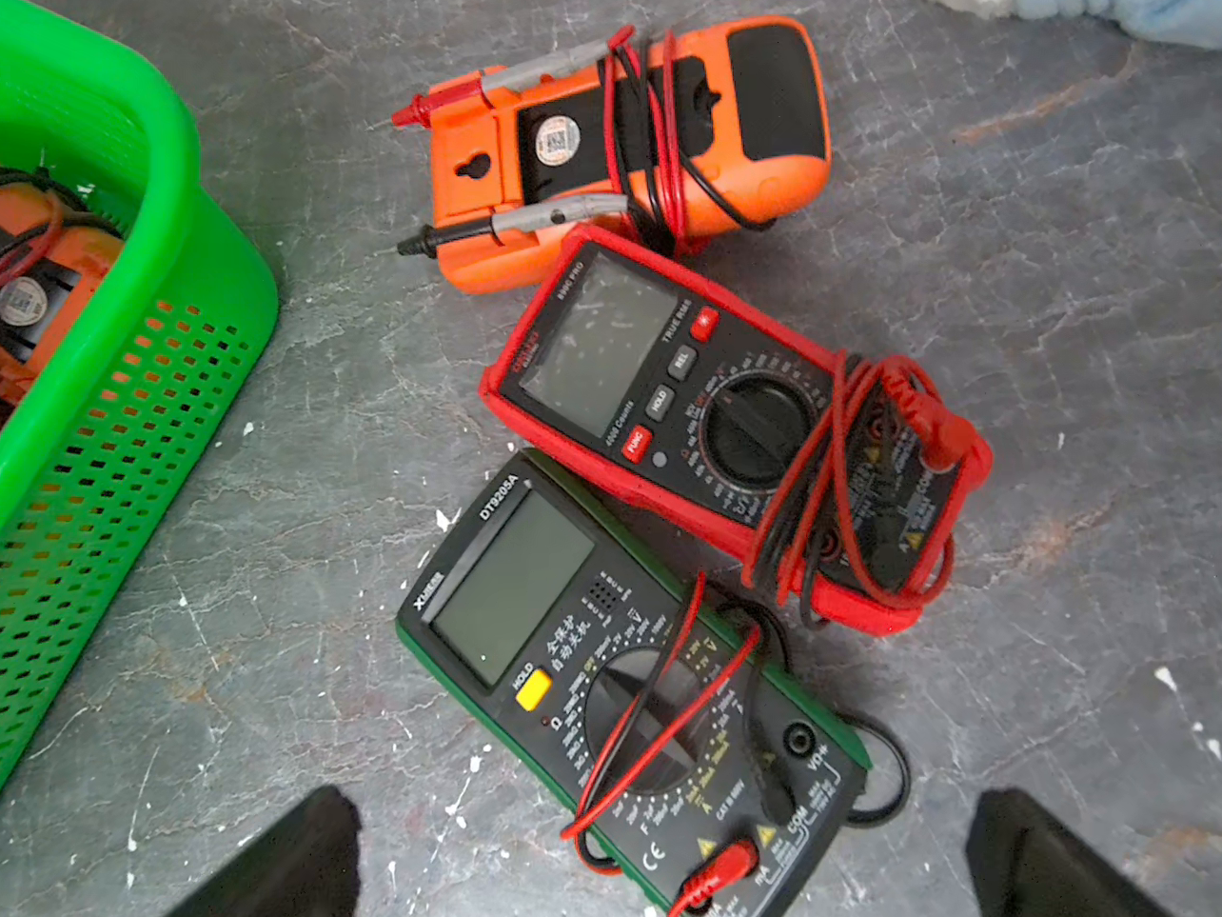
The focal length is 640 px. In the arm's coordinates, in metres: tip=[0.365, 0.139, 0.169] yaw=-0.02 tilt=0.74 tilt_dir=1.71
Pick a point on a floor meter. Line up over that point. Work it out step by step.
Floor meter: pixel (638, 717)
Spot straight below the gripper: (732, 717)
Gap right in the image ≈ -0.031 m
Gap up in the image ≈ -0.001 m
Image right, in the arm's axes = (cos(yaw), sin(yaw)) = (cos(-0.02), sin(-0.02)) = (1.000, -0.020)
Image up, in the arm's axes = (-sin(yaw), cos(yaw)) = (0.020, 1.000)
Move = gap right * image right + gap up * image up = -0.031 * (1.000, -0.020) + (-0.001) * (0.020, 1.000) = (-0.031, 0.000) m
Goal = tip + move = (0.365, 0.139) + (-0.031, 0.000) = (0.334, 0.139) m
Distance to move = sqrt((-0.031)^2 + 0.000^2) = 0.031 m
Lined up to begin with (within 0.02 m)? 0.031 >= 0.02, so no
